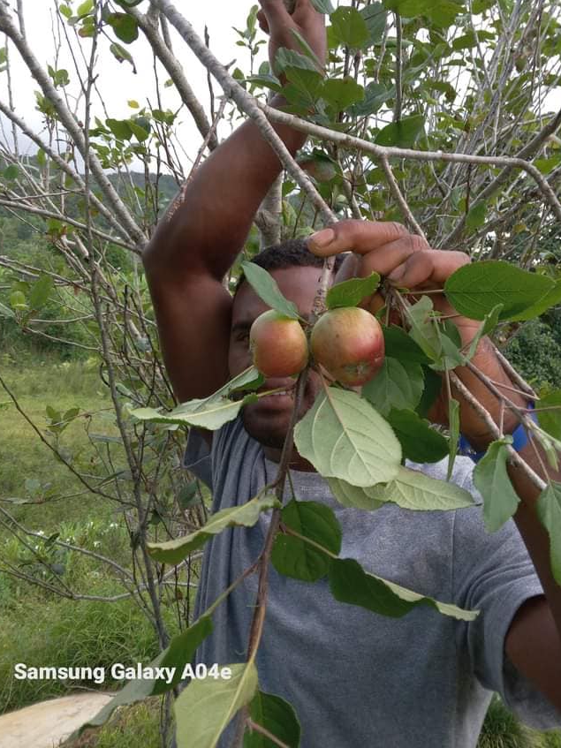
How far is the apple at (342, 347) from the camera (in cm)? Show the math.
Opposite edges: (346, 307), (346, 387)
Actual size: about 7.6 cm
Apparent size = 387 - 307 = 80 px
Focal length: about 630 px
Depth = focal length * actual size / apparent size = 630 * 7.6 / 80 = 59.9 cm
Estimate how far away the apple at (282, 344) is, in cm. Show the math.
Opposite edges: (273, 310), (274, 379)
Actual size: about 6.7 cm
Apparent size = sqrt((274 - 273)^2 + (379 - 310)^2) = 69 px
Depth = focal length * actual size / apparent size = 630 * 6.7 / 69 = 61.2 cm
